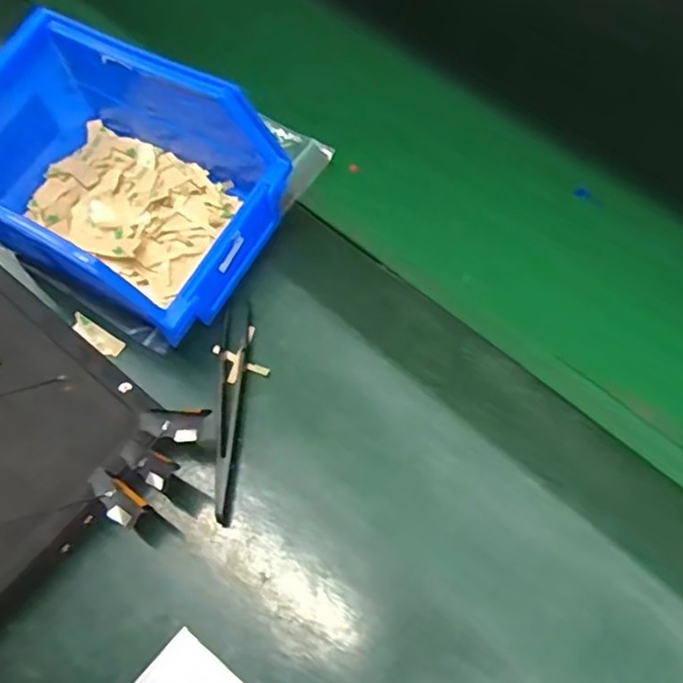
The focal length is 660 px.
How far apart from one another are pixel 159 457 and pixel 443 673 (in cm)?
14.7

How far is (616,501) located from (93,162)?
317mm

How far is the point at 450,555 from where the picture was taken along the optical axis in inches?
10.77

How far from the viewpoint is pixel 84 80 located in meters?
0.368

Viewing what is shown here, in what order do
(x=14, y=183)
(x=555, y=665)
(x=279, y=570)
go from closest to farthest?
(x=555, y=665)
(x=279, y=570)
(x=14, y=183)

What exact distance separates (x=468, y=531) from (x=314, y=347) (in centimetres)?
11.2

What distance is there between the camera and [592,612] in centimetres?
26.0

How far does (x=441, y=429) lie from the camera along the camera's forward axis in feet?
0.998

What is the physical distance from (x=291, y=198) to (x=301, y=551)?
187 millimetres

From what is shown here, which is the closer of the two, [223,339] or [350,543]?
[350,543]

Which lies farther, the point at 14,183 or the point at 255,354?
the point at 14,183

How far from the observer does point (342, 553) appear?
28.0cm

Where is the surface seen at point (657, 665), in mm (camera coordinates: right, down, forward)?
(122, 126, 252)

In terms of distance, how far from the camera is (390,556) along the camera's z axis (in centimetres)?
27.7

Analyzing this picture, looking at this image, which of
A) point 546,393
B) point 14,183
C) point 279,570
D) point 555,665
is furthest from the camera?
point 14,183

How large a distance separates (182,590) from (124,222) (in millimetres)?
186

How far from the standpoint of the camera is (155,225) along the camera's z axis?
0.342 metres

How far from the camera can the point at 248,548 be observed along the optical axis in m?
0.282

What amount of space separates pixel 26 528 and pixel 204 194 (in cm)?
18.6

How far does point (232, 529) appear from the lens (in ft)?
0.940

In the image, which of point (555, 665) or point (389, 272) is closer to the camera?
point (555, 665)

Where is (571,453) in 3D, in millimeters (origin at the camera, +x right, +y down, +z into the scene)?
(104, 52, 301)

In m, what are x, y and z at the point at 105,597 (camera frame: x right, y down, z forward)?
(-0.103, 0.111, 0.279)
